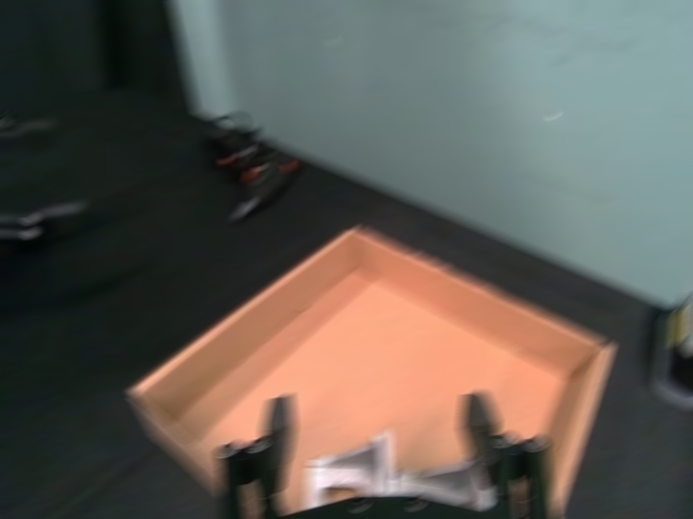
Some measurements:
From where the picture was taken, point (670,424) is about 269 mm away.
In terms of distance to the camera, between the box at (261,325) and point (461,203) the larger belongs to point (461,203).
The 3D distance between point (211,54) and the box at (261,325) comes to 892 mm.
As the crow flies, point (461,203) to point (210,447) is 625 mm.
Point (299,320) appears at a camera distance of 319 mm.
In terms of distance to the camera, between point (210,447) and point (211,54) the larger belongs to point (211,54).
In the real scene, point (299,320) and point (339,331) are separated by 32 mm, point to point.
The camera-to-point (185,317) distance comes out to 319 mm.
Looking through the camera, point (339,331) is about 312 mm away.
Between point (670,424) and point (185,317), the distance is 336 mm.
